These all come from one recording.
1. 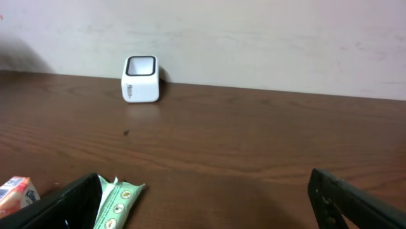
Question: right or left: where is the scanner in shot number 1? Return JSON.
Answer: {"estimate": "left"}

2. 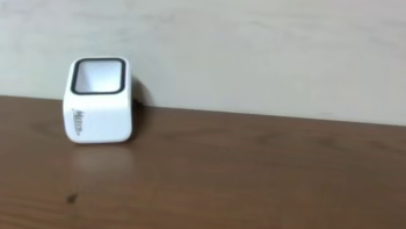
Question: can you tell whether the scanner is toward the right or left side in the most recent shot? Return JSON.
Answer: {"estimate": "left"}

